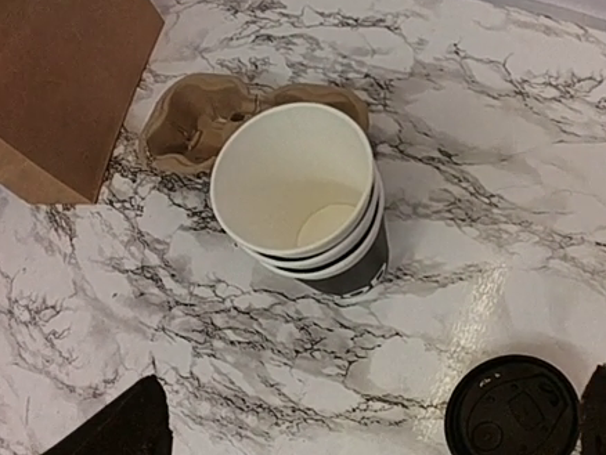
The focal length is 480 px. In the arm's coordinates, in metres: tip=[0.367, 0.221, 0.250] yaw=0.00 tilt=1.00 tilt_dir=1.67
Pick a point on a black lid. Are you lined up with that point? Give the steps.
Black lid: pixel (512, 411)
Where the gripper would land, going straight down: (430, 419)
Gap right in the image ~ 0.053 m
Gap up in the image ~ 0.000 m
Image right, in the arm's axes = (cos(yaw), sin(yaw)) = (cos(0.00), sin(0.00)) = (1.000, 0.000)
Image up, in the arm's axes = (-sin(yaw), cos(yaw)) = (0.000, 1.000)
Move = gap right * image right + gap up * image up = 0.053 * (1.000, 0.000) + 0.000 * (0.000, 1.000) = (0.053, 0.000) m
Target = tip + move = (0.367, 0.221) + (0.053, 0.000) = (0.420, 0.221) m
Length of the move = sqrt(0.053**2 + 0.000**2) = 0.053 m
Lined up (within 0.02 m)? 0.053 >= 0.02, so no
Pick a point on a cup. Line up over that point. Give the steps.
Cup: pixel (296, 194)
Where the gripper would land, going straight down: (430, 419)
Gap right in the image ~ -0.076 m
Gap up in the image ~ 0.144 m
Image right, in the arm's axes = (cos(yaw), sin(yaw)) = (cos(0.00), sin(0.00)) = (1.000, 0.000)
Image up, in the arm's axes = (-sin(yaw), cos(yaw)) = (0.000, 1.000)
Move = gap right * image right + gap up * image up = -0.076 * (1.000, 0.000) + 0.144 * (0.000, 1.000) = (-0.076, 0.144) m
Target = tip + move = (0.367, 0.221) + (-0.076, 0.144) = (0.291, 0.365) m
Length of the move = sqrt((-0.076)**2 + 0.144**2) = 0.163 m
Already lined up (within 0.02 m)? 0.163 >= 0.02, so no
